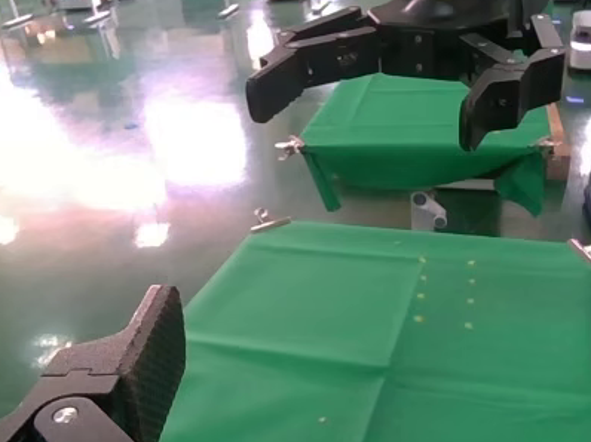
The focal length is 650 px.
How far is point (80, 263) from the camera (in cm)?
220.0
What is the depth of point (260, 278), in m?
0.984
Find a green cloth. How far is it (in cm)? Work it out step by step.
Position in the image: (416, 129)
Edge pixels: (303, 142), (536, 147)
Span in the image = √((536 − 303)² + (147 − 142)²) = 233 px
Actual span ≈ 52.2 cm
Depth = focal length × actual span ÷ span in the image = 650 × 52.2 ÷ 233 = 145.6 cm
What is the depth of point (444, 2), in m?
0.324
